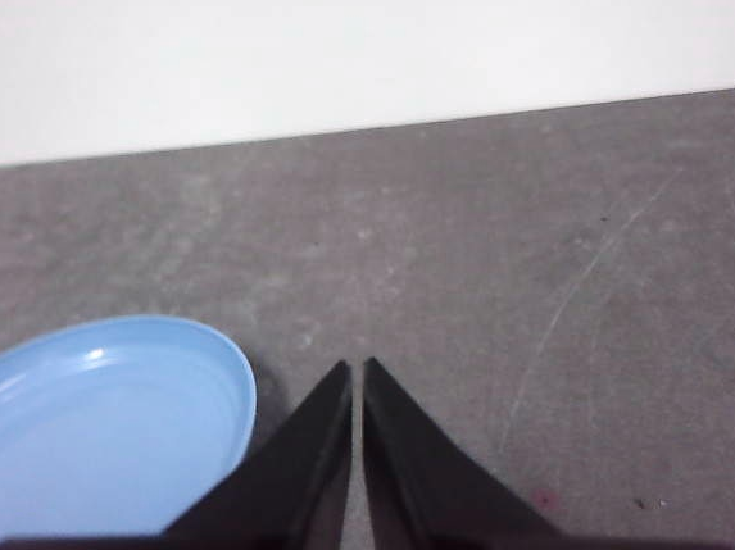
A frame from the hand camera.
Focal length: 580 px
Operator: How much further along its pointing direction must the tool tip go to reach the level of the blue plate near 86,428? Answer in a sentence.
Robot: Measured along the approach axis, the fingertips are short of the blue plate near 86,428 by 15.0 cm.
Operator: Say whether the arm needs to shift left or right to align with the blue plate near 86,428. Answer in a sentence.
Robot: Compared with the jaws, the blue plate near 86,428 is off to the left.
